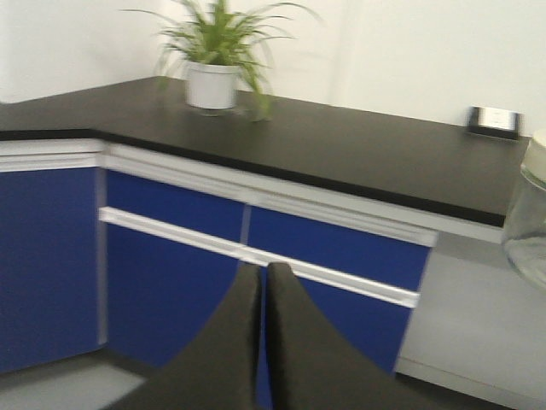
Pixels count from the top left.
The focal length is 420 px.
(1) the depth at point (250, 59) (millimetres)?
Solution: 1131 mm.
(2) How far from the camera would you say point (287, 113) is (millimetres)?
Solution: 1240 mm.
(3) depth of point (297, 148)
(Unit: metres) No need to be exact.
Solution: 0.93 m.
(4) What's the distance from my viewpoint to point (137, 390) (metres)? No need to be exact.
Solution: 0.06 m.
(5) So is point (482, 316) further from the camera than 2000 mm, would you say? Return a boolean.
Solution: False
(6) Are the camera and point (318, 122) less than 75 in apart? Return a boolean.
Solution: True
